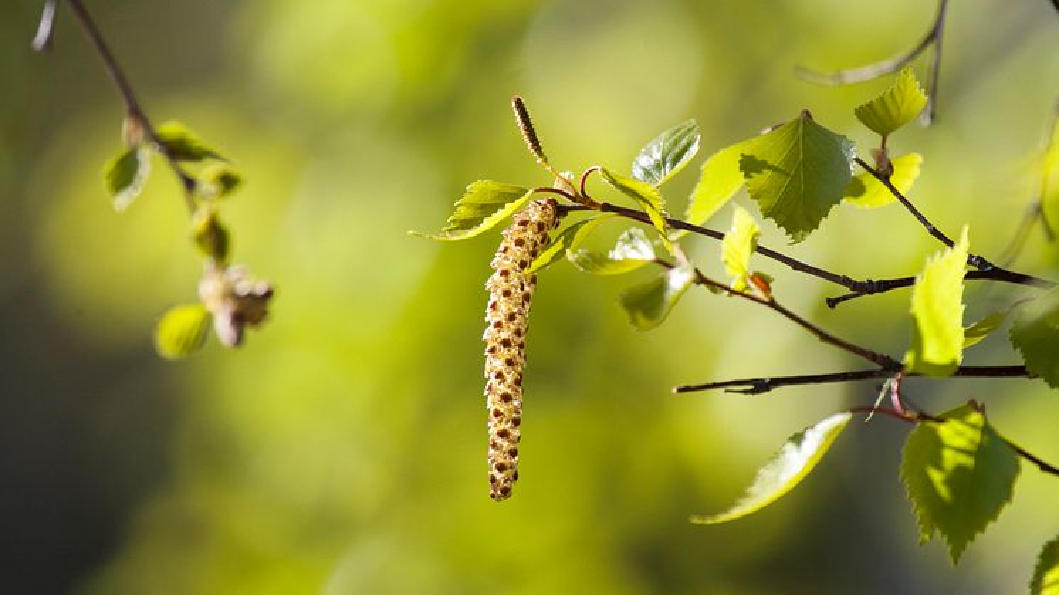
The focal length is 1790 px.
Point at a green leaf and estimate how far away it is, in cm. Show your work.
Position in the image: (957, 476)
Opposite edges: (953, 563), (964, 405)
Apparent span = √((964 − 953)² + (563 − 405)²) = 158 px
Physical span ≈ 2.5 cm
Depth = focal length × physical span ÷ apparent span = 1790 × 2.5 ÷ 158 = 28.3 cm
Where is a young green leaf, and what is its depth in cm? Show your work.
Position in the image: (785, 469)
Opposite edges: (699, 523), (851, 413)
Apparent span = √((851 − 699)² + (523 − 413)²) = 188 px
Physical span ≈ 3.0 cm
Depth = focal length × physical span ÷ apparent span = 1790 × 3.0 ÷ 188 = 28.6 cm
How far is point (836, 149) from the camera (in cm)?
31.7
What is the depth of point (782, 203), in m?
0.319
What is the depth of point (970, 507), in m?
0.284
